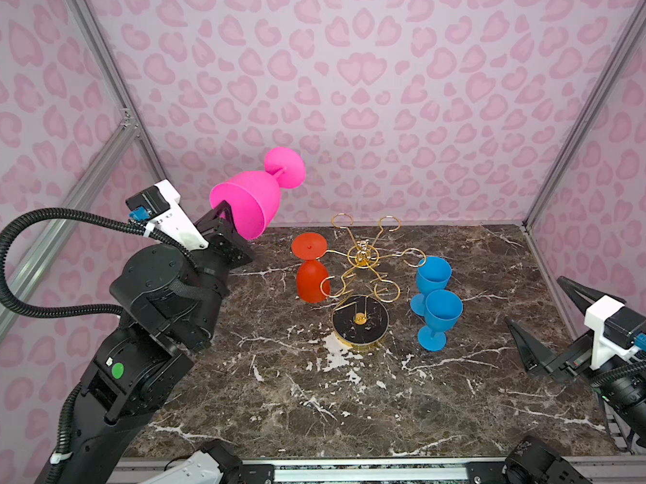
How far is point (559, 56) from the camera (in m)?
0.86
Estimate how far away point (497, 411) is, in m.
0.84
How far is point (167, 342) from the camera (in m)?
0.37
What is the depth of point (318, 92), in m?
0.93
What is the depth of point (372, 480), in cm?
76.2
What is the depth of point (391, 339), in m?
0.96
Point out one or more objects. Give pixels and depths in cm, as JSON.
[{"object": "gold wire glass rack", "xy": [361, 314], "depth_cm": 97.6}]
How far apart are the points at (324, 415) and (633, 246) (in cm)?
82.7
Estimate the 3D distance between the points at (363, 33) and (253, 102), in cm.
32.2
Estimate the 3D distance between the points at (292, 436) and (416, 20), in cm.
97.5
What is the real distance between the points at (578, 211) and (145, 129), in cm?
123.4
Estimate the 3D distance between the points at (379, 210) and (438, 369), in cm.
55.5
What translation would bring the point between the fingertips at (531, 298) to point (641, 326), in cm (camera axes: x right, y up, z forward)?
3.4, -1.1, -14.2
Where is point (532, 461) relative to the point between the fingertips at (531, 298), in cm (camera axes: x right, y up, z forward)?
8.0, -31.3, 14.7
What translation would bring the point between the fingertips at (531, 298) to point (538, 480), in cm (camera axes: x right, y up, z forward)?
7.8, -33.4, 12.5
